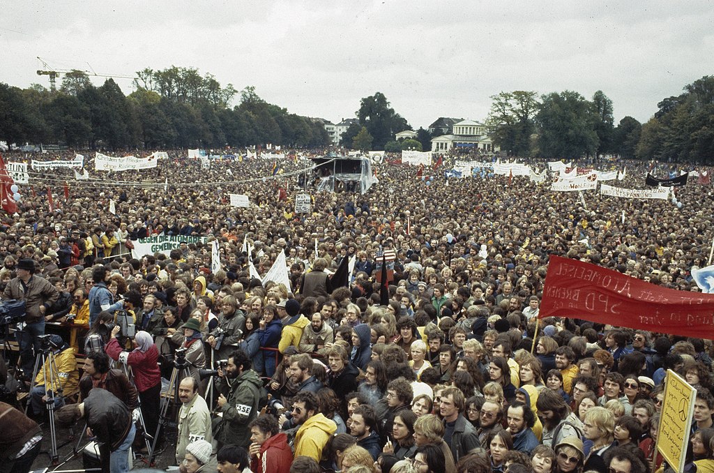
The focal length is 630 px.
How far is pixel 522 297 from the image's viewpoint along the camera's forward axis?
392 inches

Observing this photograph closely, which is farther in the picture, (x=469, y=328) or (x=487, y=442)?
(x=469, y=328)

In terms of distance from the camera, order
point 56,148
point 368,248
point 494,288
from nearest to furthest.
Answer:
point 494,288
point 368,248
point 56,148

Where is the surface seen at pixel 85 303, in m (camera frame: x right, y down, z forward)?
(-3.61, 0.89, 8.34)

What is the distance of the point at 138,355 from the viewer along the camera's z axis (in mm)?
6527

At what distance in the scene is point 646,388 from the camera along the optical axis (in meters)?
5.95

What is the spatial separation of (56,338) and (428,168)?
166 feet

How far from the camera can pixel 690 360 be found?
6.34 metres

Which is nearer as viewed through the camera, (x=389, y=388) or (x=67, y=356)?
(x=389, y=388)

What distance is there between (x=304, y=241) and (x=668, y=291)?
10548mm

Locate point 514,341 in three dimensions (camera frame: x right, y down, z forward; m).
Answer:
(1.90, 1.26, 7.54)

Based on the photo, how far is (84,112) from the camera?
236 ft

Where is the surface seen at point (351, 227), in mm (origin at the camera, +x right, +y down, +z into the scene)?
(-174, -314, 20875)

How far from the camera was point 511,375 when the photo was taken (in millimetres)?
6375

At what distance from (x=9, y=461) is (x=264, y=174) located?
142 ft

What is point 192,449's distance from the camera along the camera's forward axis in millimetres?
4727

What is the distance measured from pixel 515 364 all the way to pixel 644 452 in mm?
1742

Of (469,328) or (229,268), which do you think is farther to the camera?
(229,268)

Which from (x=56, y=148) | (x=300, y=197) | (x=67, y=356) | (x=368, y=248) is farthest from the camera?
(x=56, y=148)

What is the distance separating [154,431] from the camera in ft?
22.7

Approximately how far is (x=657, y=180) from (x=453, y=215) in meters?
10.3

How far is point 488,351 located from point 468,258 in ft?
25.5

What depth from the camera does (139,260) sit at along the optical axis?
12039 mm
